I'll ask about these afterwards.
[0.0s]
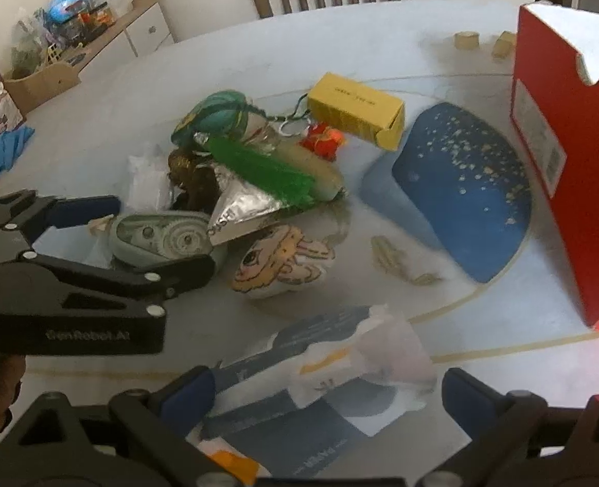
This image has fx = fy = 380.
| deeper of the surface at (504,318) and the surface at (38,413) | The surface at (504,318) |
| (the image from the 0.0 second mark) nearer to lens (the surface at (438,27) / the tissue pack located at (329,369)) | The tissue pack located at (329,369) |
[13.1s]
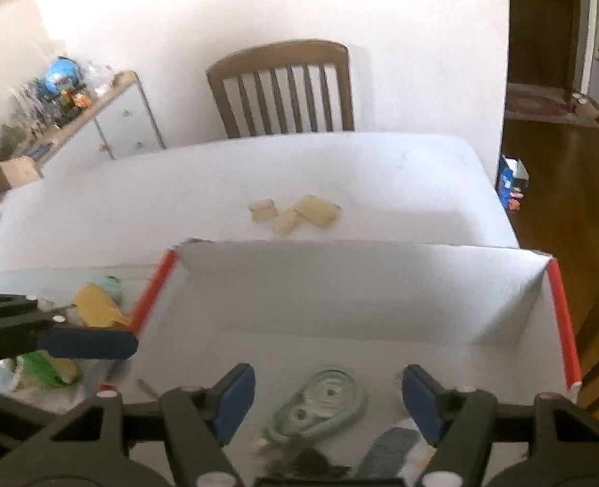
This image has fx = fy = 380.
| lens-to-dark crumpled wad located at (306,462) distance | 23 cm |
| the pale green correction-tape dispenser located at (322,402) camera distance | 27 cm |
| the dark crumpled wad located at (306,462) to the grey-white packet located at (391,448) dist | 6 cm |
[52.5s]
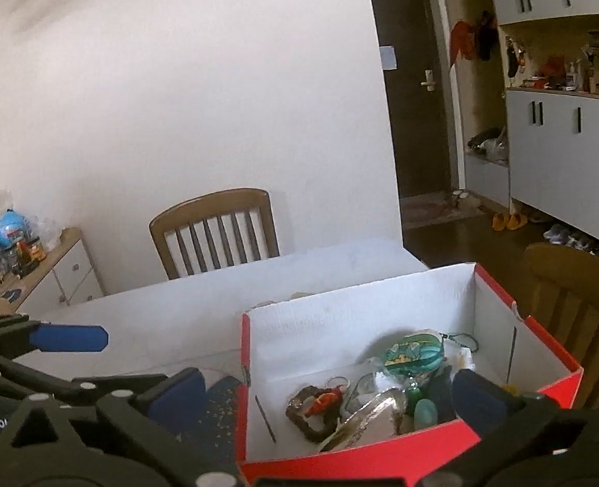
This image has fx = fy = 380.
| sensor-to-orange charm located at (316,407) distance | 39 cm |
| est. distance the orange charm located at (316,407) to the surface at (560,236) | 236 cm |
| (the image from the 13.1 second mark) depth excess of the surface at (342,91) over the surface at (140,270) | 67 cm |
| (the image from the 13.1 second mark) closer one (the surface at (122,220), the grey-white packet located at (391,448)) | The grey-white packet located at (391,448) |
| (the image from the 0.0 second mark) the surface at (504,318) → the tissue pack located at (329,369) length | 12 cm |
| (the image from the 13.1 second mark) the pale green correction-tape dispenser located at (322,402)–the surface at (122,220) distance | 44 cm |
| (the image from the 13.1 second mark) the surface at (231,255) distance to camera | 28 cm |
